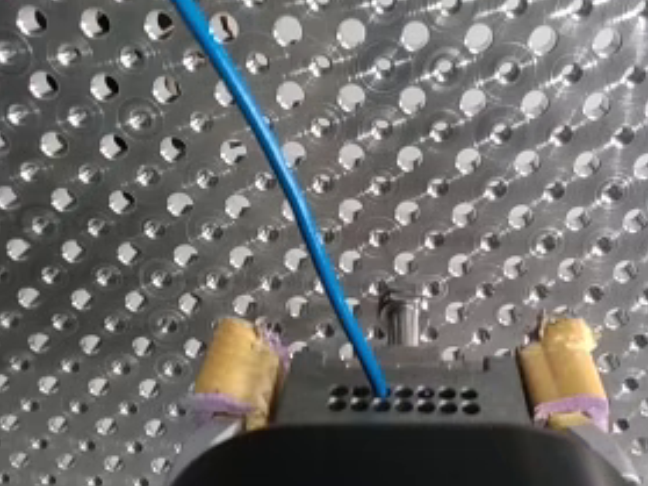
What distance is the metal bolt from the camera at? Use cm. 25.2 cm
